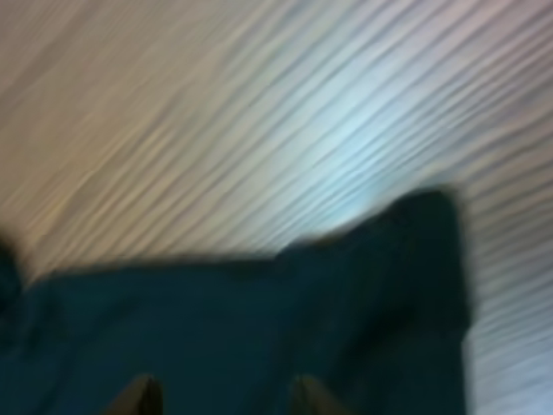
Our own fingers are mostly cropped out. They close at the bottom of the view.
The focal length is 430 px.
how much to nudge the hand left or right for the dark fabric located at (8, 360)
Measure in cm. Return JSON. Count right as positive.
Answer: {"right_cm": -19.3}
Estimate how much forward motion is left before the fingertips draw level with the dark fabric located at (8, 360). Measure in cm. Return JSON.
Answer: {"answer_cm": 23.2}
